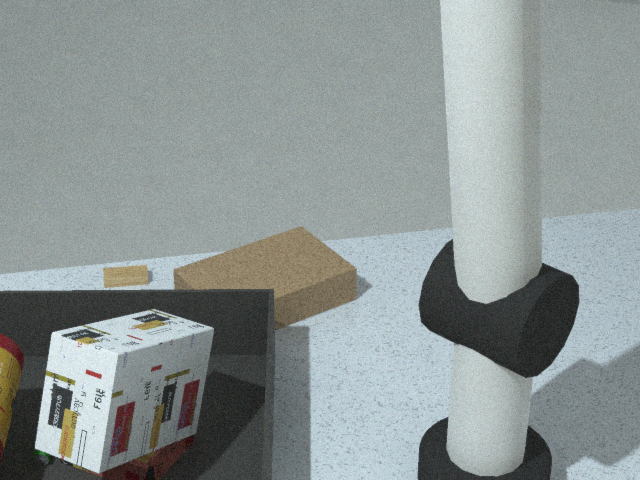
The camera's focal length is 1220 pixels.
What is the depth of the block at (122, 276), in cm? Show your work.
True size ~ 4.5 cm
Edges: (103, 278), (147, 274)
Apparent size = sqrt((147 - 103)**2 + (278 - 274)**2) = 44 px
Depth = focal length * true size / apparent size = 1220 * 4.5 / 44 = 124.8 cm
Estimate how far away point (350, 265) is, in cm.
122.4
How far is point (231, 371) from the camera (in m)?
1.133
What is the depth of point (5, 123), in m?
3.238
